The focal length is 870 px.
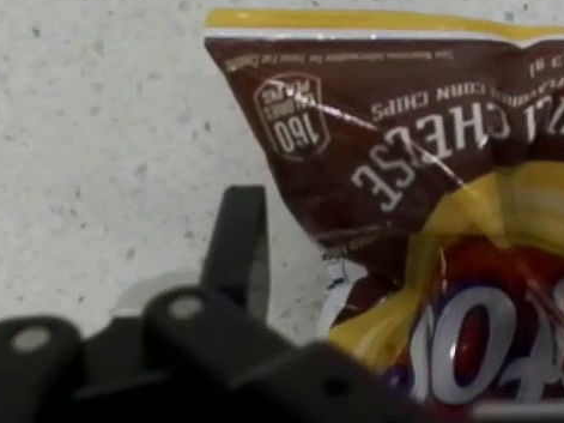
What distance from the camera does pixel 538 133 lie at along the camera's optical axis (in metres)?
0.18

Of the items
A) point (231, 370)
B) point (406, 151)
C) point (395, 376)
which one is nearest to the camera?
point (231, 370)

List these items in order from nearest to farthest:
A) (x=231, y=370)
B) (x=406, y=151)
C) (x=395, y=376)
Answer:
(x=231, y=370)
(x=406, y=151)
(x=395, y=376)

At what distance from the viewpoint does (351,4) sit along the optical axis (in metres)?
0.22

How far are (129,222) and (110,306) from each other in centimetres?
2.6

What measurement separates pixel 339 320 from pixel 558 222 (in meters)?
0.06

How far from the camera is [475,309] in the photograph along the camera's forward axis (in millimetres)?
192

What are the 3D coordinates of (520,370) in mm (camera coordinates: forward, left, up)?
(194, -52, -35)

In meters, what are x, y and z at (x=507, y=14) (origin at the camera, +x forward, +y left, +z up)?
(0.217, -0.058, 0.050)

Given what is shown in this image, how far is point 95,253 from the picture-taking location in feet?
0.81

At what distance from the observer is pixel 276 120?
192 mm

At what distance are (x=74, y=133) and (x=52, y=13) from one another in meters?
0.03

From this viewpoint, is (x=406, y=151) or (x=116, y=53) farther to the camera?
(x=116, y=53)

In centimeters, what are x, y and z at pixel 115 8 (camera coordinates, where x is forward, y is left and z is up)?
(22.0, 4.2, 5.1)

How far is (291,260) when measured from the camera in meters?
0.24

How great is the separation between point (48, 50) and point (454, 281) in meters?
0.12

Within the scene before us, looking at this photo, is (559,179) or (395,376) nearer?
(559,179)

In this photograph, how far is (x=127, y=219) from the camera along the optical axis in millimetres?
242

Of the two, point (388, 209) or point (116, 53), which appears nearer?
point (388, 209)

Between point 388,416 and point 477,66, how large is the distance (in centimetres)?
11.5

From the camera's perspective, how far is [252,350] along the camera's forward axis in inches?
4.08

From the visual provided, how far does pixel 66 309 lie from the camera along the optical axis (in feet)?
0.83

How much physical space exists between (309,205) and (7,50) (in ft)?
0.29
